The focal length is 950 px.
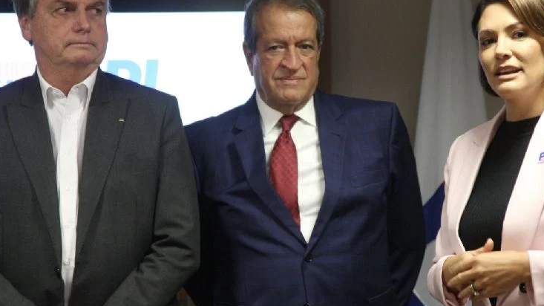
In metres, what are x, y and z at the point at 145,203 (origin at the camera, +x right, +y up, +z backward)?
(-0.35, -0.14, -2.60)

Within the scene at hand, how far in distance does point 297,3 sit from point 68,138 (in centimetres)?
78

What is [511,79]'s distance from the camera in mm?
2379

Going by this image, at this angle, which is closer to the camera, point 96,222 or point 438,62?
point 96,222

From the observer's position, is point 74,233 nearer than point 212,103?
Yes

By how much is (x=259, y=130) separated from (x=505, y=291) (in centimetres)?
90

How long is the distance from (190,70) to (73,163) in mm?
1797

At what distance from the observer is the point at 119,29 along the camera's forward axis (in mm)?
4326

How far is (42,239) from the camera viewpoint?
2.52 metres

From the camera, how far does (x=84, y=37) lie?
2.64 meters

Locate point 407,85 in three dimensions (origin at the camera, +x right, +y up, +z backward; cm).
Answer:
(65, 33, -457)

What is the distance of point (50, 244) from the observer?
252cm

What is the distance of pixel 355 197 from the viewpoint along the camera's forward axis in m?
2.67

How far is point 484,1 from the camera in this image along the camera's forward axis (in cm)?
249

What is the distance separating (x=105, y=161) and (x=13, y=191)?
0.83ft

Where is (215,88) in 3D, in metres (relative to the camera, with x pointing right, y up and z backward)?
(-0.26, 0.30, -4.35)

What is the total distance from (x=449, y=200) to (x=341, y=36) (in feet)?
6.97

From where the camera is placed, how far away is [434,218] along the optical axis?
4248 millimetres

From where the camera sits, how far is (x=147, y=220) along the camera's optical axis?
260cm

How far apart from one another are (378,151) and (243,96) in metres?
1.65

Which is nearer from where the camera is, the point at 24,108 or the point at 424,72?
the point at 24,108
